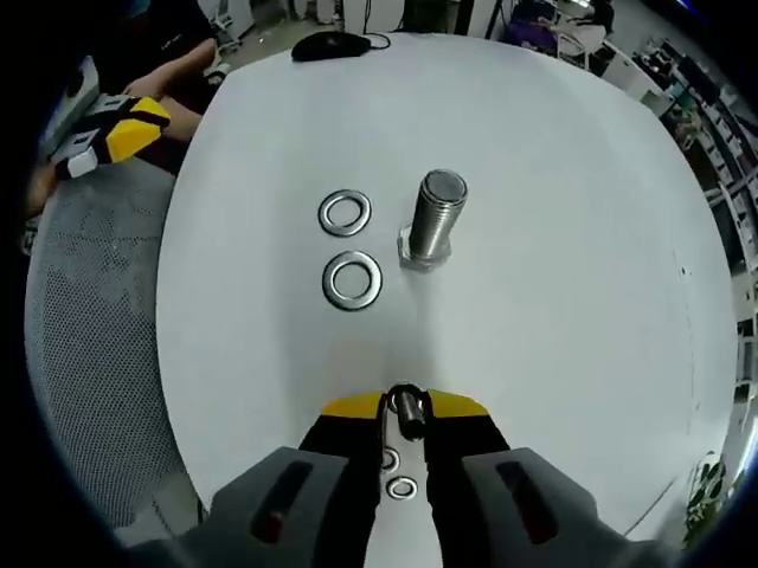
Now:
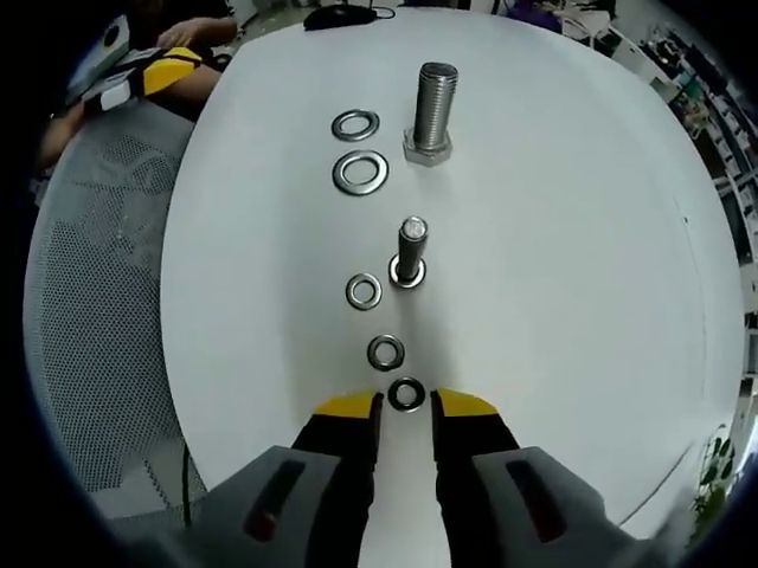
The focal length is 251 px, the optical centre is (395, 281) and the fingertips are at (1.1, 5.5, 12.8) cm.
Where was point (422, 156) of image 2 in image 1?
[418, 266]
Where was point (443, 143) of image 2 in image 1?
[442, 252]
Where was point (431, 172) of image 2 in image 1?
[427, 278]
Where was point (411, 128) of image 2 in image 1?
[407, 228]
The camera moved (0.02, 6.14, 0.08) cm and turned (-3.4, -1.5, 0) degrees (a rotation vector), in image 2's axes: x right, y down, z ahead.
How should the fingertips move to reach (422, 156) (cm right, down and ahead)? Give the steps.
Same point in image 1: (418, 266)
Lens distortion: too large to triangulate
Depth by eye ≈ 14.3 cm
Right of the camera ≈ 1.7 cm
Down from the camera ≈ -7.9 cm
From the fingertips = (right, down, depth) - fingertips = (1.7, -7.9, 14.3) - (1.1, 5.5, 12.8) = (0.6, -13.4, 1.5) cm
Would closing now pinch that exact spot? no
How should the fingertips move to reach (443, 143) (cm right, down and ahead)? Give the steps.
Same point in image 1: (442, 252)
Lens distortion: too large to triangulate
Depth by eye ≈ 13.8 cm
Right of the camera ≈ 3.0 cm
Down from the camera ≈ -8.7 cm
From the fingertips = (right, down, depth) - fingertips = (3.0, -8.7, 13.8) - (1.1, 5.5, 12.8) = (1.9, -14.2, 1.0) cm
Would closing now pinch that exact spot? no
